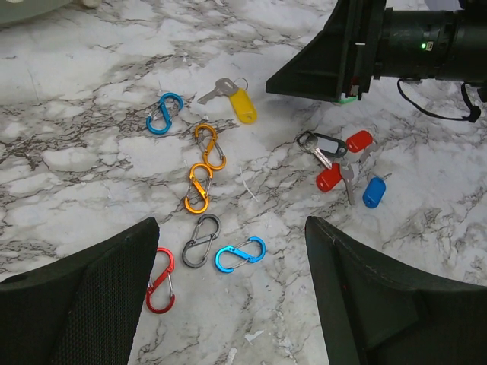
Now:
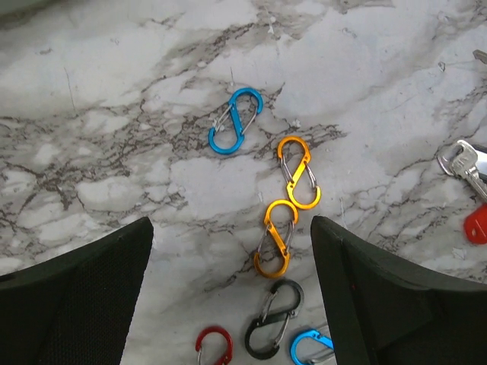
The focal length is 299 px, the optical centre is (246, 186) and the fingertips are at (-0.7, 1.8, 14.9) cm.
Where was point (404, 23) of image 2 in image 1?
[269, 63]
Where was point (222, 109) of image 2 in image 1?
[154, 106]
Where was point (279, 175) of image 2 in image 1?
[197, 149]
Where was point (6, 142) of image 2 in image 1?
out of view
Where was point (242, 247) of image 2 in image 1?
[175, 195]
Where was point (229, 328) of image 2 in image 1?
[170, 249]
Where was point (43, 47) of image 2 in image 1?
[9, 54]
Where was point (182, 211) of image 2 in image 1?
[129, 171]
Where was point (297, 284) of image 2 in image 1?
[215, 217]
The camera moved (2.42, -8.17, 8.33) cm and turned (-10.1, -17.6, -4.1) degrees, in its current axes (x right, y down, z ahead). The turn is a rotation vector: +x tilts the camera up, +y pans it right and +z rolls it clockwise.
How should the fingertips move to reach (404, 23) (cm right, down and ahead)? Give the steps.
Match in image 1: (269, 63)
Lens distortion: small, but the parallax is too slight for a reliable depth
Estimated depth ≈ 23.7 cm
Right of the camera ≈ 12.7 cm
Down from the camera ≈ -13.1 cm
Offset = (right, down, depth) - fingertips = (12.7, -13.1, 23.7) - (-0.7, 1.8, 14.9) = (13.4, -14.9, 8.8) cm
Would the fingertips close on that exact spot? no
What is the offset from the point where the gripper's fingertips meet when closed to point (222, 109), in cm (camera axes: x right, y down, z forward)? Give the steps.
Match in image 1: (154, 106)
Lens distortion: small
Without the rotation = (154, 106) rotated by (10.1, 17.6, 4.1) degrees = (254, 47)
Parallax in y = 47 - 109 = -62 px
Pixels from centre = 47 - 186 = -139 px
Depth = (focal length · move down - pixels from centre · move ahead) / parallax = (299 · (-8.17) - (-139) · 8.33) / (-62) = (-2442.83 - (-1157.87)) / (-62) = -1284.96 / (-62) = 20.7 cm
Right of the camera = (x - centre x) · depth / focal length = (222 - 246) · 20.7 / 299 = -1.7 cm
Down from the camera = (y - centre y) · depth / focal length = (109 - 186) · 20.7 / 299 = -5.3 cm
Offset = (right, down, depth) - fingertips = (-1.7, -5.3, 20.7) - (-0.7, 1.8, 14.9) = (-1.0, -7.1, 5.8) cm
Would the fingertips close on that exact spot? no
